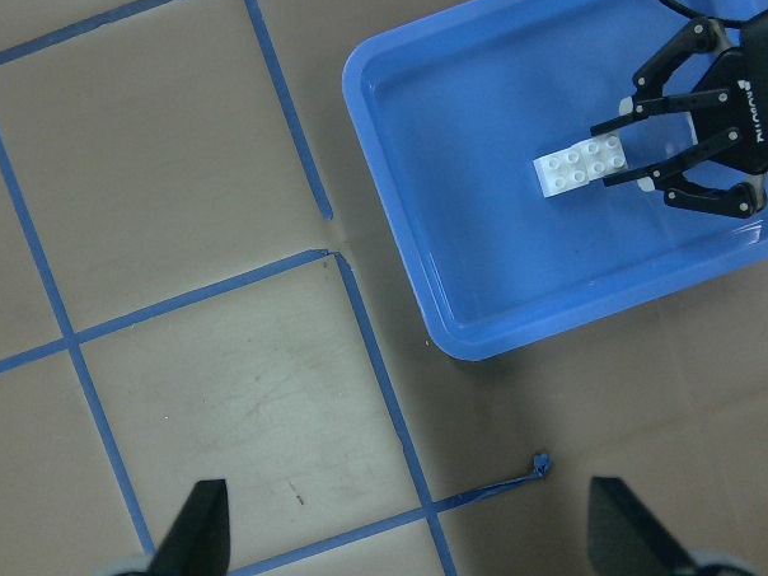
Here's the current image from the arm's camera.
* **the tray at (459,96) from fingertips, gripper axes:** Right: 0.062 m, up: 0.166 m and forward: 0.347 m.
